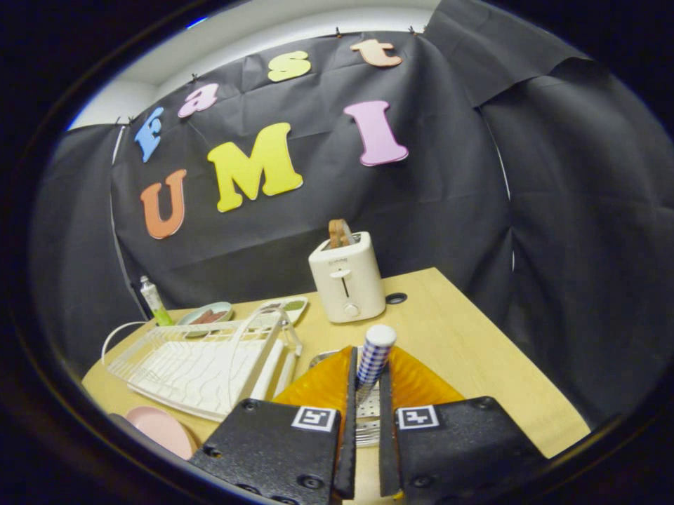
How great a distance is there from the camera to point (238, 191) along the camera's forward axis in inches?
28.48

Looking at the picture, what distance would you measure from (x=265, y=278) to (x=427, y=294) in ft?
1.809

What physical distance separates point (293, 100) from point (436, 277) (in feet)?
2.785

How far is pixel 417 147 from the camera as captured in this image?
63.9 cm

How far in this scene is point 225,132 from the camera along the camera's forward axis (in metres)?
0.673

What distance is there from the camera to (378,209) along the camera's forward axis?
0.697m

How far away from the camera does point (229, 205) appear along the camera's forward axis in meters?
0.733

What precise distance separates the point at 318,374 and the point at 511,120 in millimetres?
811

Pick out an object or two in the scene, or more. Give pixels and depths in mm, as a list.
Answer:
- counter [467,337]: 261 mm
- spoon [373,357]: 90 mm
- orange plate [420,386]: 81 mm

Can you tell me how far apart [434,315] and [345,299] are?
0.162 meters

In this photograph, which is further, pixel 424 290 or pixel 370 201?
pixel 370 201

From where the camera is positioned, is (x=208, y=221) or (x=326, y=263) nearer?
(x=326, y=263)

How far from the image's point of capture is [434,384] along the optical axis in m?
0.081

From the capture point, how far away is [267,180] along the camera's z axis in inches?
28.01

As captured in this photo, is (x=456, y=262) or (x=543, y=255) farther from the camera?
(x=456, y=262)

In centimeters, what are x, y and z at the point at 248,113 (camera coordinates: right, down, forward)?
(-36.9, -60.6, 65.6)

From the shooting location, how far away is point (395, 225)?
70.2 centimetres

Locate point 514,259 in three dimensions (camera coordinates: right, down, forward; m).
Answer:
(0.635, 0.027, 0.633)
